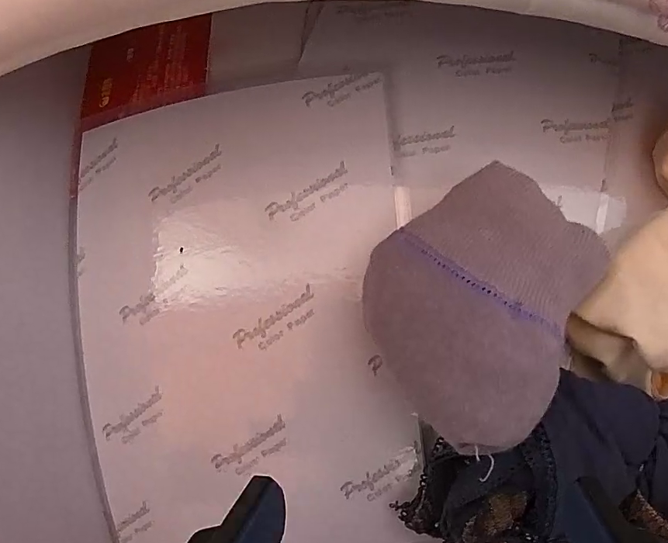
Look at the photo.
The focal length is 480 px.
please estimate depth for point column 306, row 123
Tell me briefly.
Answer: Seen from the camera, point column 306, row 123 lies at a depth of 0.267 meters.
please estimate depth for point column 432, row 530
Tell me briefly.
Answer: Seen from the camera, point column 432, row 530 lies at a depth of 0.221 meters.
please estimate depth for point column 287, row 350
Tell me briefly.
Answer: Seen from the camera, point column 287, row 350 lies at a depth of 0.256 meters.
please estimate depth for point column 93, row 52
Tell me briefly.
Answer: Seen from the camera, point column 93, row 52 lies at a depth of 0.288 meters.
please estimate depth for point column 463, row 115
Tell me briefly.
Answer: Seen from the camera, point column 463, row 115 lies at a depth of 0.263 meters.
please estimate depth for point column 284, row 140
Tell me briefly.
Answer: Seen from the camera, point column 284, row 140 lies at a depth of 0.267 meters.
